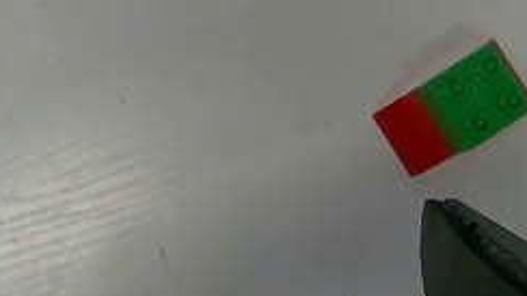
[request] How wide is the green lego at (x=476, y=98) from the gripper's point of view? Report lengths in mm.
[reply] 35 mm
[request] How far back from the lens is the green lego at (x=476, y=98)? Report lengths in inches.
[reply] 13 in
